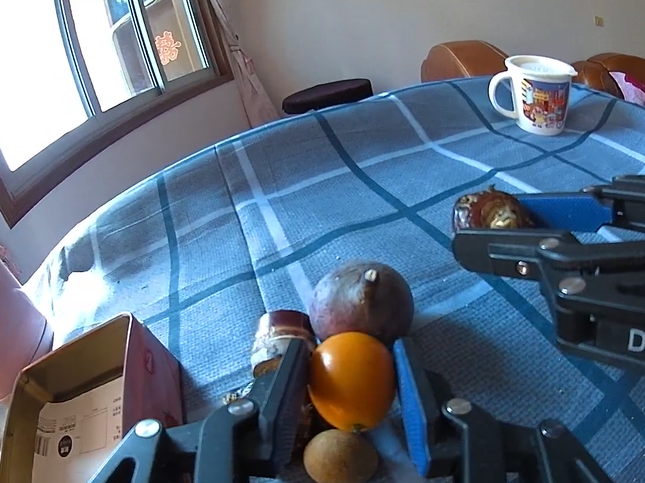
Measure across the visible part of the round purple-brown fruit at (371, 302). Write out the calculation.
True span ≈ 4.9 cm
Edges: (310, 298), (414, 305)
Span in the image = √((414 - 310)² + (305 - 298)²) = 104 px
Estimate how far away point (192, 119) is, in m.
1.500
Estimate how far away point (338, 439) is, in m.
0.110
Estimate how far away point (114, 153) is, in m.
0.990
